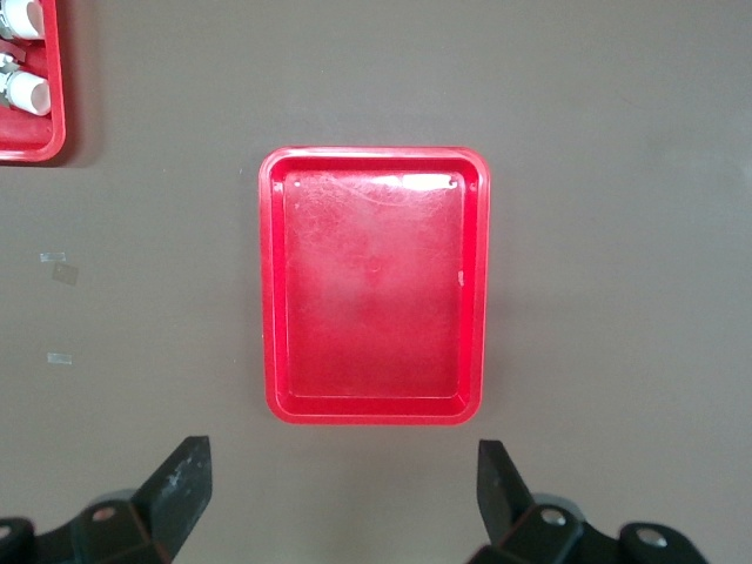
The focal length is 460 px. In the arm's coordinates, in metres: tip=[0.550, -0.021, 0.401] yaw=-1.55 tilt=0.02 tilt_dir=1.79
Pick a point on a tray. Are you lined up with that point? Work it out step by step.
Tray: at (374, 232)
Spot straight below the gripper: (372, 293)
Gap right in the picture ≈ 0.003 m
Gap up in the picture ≈ 0.076 m
Picture right, in the arm's axes = (cos(yaw), sin(yaw)) = (cos(-1.55), sin(-1.55)) = (0.021, -1.000)
Picture up, in the arm's axes = (-sin(yaw), cos(yaw)) = (1.000, 0.021)
Move = gap right × picture right + gap up × picture up = 0.003 × (0.021, -1.000) + 0.076 × (1.000, 0.021) = (0.076, -0.001) m
Target = tip + move = (0.550, -0.021) + (0.076, -0.001) = (0.626, -0.022) m
Distance to move = √(0.076² + (-0.001)²) = 0.076 m
Lined up (within 0.02 m)? 0.076 ≥ 0.02, so no
